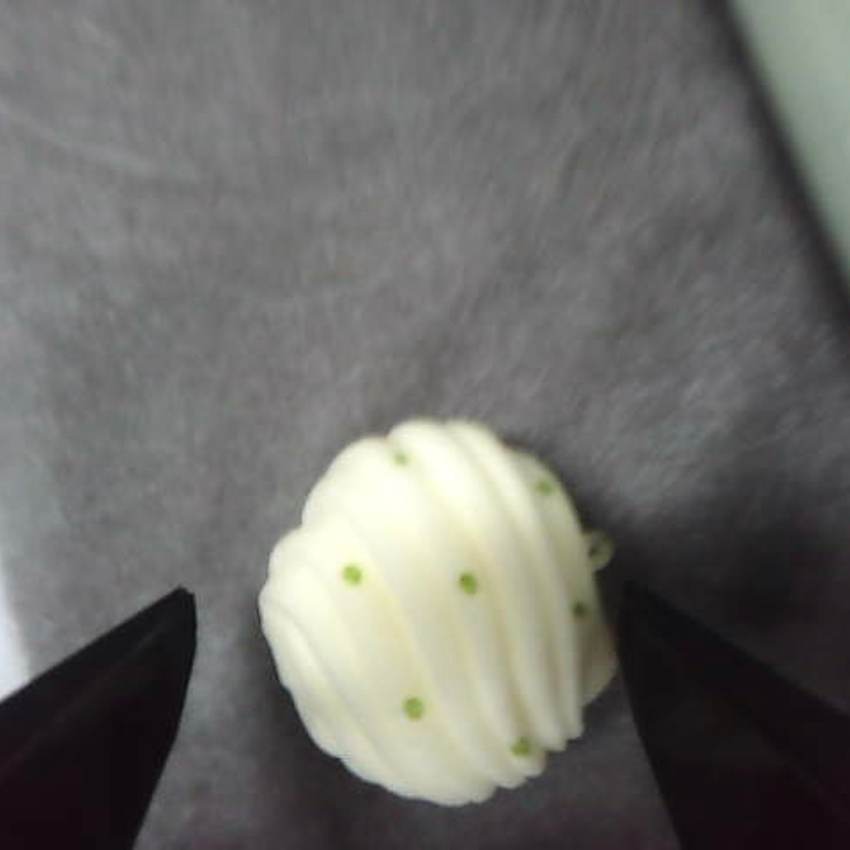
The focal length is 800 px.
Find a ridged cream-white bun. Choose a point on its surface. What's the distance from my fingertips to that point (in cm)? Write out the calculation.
Where the fingertips would meet: pixel (413, 613), depth: about 12.3 cm
Ridged cream-white bun: pixel (436, 602), depth: about 11.0 cm
Forward = object depth - fingertip depth = 11.0 - 12.3 = -1.3 cm
Right of the fingertips: about 0.3 cm
Down from the fingertips: about -0.5 cm
Distance = sqrt(forward^2 + right^2 + down^2) = sqrt((-1.3)^2 + 0.3^2 + (-0.5)^2) = 1.4 cm
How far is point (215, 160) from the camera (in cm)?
14.6
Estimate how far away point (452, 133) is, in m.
0.148
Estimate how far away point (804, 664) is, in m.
0.137
